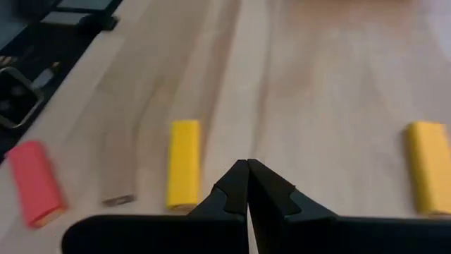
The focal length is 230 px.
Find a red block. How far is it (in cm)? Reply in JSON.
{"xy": [36, 182], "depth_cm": 17.9}
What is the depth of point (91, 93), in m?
0.246
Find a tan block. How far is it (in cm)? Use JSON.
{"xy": [120, 173], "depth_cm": 18.7}
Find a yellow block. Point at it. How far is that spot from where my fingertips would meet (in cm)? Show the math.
Where the fingertips would meet: at (249, 167), depth ≈ 10.9 cm
Yellow block: at (184, 161), depth ≈ 18.1 cm
Forward = object depth - fingertip depth = 18.1 - 10.9 = 7.2 cm
Right of the fingertips ≈ -4.4 cm
Down from the fingertips ≈ 0.8 cm
Total distance = √(forward² + right² + down²) = √(7.2² + (-4.4)² + 0.8²) = 8.5 cm
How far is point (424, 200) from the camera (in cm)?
16.1
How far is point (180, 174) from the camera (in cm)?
17.6
